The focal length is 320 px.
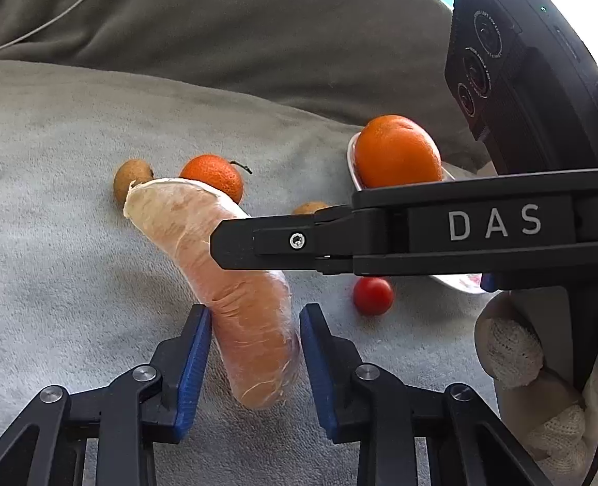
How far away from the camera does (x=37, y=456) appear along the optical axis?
0.039 metres

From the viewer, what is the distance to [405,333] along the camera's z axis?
0.639 ft

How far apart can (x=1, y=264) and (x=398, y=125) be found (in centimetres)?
25.5

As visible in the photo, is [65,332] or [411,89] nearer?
[65,332]

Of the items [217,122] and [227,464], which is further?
[217,122]

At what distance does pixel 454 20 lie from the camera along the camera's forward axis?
10.0 cm

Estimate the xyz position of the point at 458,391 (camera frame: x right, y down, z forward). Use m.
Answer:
(0.045, 0.040, 0.073)

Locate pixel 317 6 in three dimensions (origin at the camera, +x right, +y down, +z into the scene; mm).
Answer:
(26, -229, 249)

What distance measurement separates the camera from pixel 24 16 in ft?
0.498

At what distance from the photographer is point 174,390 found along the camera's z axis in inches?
2.81

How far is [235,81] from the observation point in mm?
296

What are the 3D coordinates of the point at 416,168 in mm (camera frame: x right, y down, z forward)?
(83, -51, 207)

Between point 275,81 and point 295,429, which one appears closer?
point 295,429

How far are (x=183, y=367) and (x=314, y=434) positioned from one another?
0.084 meters

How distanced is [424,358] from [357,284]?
6.9 centimetres

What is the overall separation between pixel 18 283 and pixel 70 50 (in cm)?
24.7

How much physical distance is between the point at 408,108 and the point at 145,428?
0.429 metres

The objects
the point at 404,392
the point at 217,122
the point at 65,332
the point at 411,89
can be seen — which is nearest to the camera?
the point at 404,392

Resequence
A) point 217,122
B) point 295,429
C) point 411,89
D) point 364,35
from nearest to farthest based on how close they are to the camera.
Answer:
point 295,429 → point 217,122 → point 364,35 → point 411,89

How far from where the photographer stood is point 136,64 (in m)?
0.246

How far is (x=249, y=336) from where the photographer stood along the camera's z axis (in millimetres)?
112

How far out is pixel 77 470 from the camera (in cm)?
4.9

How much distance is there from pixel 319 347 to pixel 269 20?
0.293m
